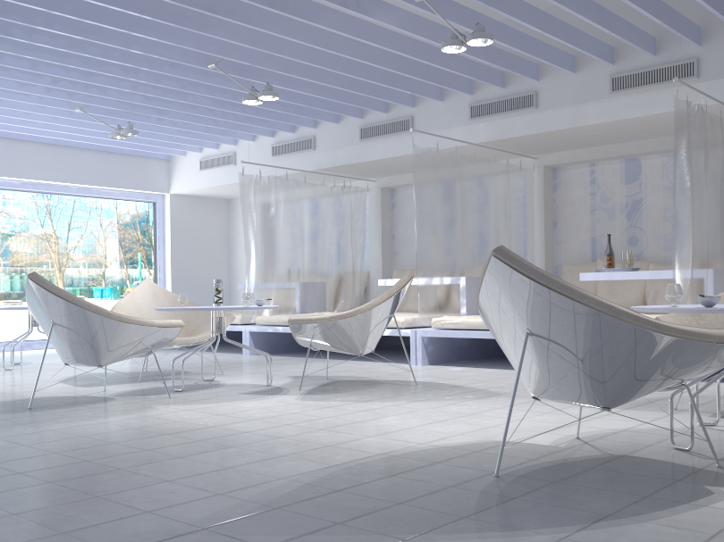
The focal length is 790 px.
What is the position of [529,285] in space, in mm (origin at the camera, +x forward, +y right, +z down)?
(2531, 538, 46)

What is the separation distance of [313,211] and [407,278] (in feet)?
12.8

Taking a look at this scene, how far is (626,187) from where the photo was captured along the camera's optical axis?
25.2ft

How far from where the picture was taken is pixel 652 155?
7504mm

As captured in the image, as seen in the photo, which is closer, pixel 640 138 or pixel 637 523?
pixel 637 523

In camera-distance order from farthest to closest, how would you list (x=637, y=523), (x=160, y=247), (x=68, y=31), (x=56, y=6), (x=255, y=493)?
(x=160, y=247) > (x=68, y=31) > (x=56, y=6) > (x=255, y=493) > (x=637, y=523)

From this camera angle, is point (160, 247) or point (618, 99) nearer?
point (618, 99)

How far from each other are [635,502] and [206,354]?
6.46 meters

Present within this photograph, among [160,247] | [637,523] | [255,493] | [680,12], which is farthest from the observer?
[160,247]

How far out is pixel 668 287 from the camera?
3055mm

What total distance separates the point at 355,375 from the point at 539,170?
3411 millimetres

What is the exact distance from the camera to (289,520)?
2117 millimetres

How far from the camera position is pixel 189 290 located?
431 inches

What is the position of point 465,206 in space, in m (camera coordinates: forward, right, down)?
(7.14, 0.93, -0.58)

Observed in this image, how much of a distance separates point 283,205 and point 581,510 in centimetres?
670

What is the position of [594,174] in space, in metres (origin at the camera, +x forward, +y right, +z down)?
(7.90, 2.33, -0.96)

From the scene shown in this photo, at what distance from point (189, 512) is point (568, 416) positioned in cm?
214

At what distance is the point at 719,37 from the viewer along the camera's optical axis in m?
5.95

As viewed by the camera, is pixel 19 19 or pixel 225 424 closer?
pixel 225 424

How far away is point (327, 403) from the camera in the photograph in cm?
440

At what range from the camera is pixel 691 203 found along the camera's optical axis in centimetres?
518

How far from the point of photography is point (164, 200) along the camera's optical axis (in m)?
10.8

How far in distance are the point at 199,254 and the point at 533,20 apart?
22.0ft
